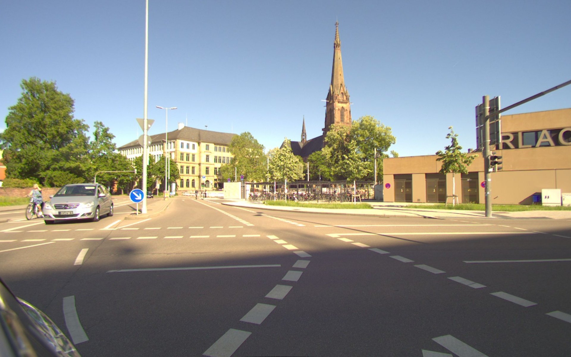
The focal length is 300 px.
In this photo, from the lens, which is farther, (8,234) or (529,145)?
(529,145)

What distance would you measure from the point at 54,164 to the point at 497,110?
212 feet

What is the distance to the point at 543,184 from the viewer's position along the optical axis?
2382 centimetres

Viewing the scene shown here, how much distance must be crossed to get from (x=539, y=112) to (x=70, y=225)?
32.4 meters

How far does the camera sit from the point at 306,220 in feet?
42.3

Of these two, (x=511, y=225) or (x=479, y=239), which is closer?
(x=479, y=239)

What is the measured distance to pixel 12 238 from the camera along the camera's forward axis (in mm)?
8102

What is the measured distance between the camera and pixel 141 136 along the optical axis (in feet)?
47.8

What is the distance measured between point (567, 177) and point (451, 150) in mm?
10349

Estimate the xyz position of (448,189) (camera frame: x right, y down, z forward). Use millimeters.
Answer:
(15642, 1099, 27674)

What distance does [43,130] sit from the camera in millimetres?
55839

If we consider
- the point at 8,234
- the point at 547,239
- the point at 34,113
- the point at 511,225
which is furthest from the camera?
the point at 34,113

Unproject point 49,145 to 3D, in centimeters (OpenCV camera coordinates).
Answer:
(-4464, -608, 5724)

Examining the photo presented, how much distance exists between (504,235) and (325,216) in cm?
780

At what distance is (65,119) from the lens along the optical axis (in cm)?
5652

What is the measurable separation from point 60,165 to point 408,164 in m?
57.6

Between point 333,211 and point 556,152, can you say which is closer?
point 333,211

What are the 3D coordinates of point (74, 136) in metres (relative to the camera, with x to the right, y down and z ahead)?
(-42.14, -8.18, 60.43)

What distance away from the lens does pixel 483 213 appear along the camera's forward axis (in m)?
16.6

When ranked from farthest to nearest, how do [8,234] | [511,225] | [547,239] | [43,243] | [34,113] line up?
[34,113]
[511,225]
[8,234]
[547,239]
[43,243]

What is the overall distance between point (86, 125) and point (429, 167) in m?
65.1

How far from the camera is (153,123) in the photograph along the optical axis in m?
14.9

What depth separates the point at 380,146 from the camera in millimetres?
75724
